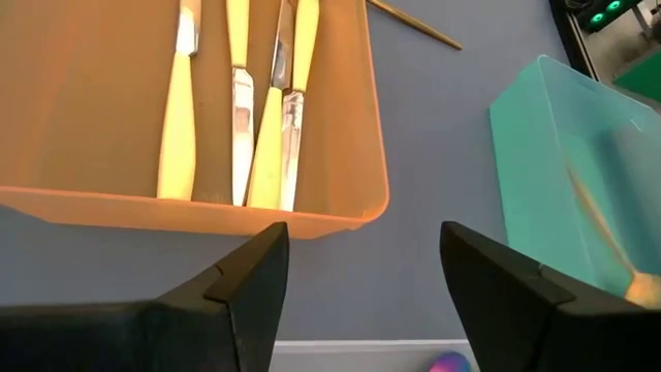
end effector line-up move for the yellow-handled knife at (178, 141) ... 103 millimeters to the left, then 10 millimeters up
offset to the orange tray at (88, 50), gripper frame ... 167 millimeters to the left, then 63 millimeters up, then 136 millimeters forward
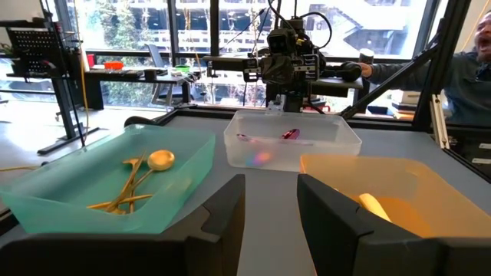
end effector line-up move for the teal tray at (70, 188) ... 281 millimeters to the left, then 143 millimeters down
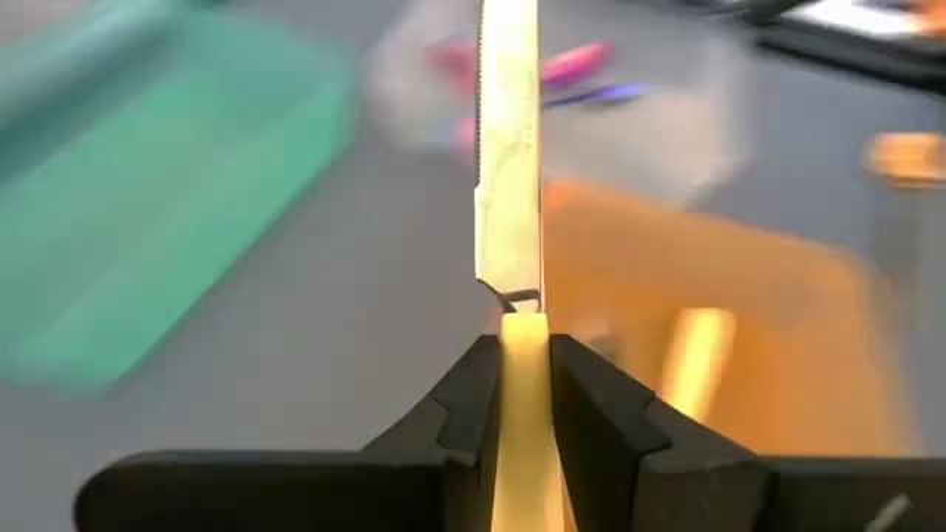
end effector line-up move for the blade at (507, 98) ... 3 millimeters to the left, then 55 millimeters up
